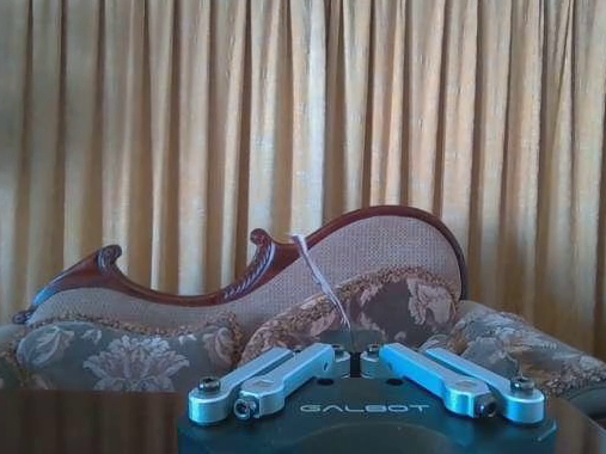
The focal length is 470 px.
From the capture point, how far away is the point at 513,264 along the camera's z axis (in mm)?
2373

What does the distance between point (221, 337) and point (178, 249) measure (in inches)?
34.75

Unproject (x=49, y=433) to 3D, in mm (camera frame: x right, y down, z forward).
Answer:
(-270, 220, 508)

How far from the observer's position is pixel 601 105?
232.7 centimetres

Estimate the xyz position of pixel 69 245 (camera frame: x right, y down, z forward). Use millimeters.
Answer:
(-1147, 92, 2356)

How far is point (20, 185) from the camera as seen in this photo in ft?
7.66

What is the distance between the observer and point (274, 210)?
2.32 meters

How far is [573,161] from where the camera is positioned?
2.37m

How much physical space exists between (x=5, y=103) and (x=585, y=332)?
3.12 meters

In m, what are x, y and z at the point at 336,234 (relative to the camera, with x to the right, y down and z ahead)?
(0.131, 0.030, 1.803)

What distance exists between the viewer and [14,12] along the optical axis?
229.5 centimetres

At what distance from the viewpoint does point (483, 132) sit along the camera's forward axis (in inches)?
93.05

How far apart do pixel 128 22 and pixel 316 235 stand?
1447 millimetres

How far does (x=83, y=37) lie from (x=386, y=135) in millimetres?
1554

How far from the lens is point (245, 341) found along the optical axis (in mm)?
1638

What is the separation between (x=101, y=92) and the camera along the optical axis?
2319 millimetres

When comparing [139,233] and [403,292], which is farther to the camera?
[139,233]

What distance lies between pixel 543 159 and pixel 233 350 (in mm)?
1838

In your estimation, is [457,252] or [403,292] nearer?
[403,292]

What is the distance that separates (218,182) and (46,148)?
0.85 metres

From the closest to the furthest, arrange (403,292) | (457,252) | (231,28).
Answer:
(403,292), (457,252), (231,28)

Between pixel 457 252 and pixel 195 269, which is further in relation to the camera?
pixel 195 269

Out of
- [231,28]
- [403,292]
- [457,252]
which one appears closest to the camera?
[403,292]
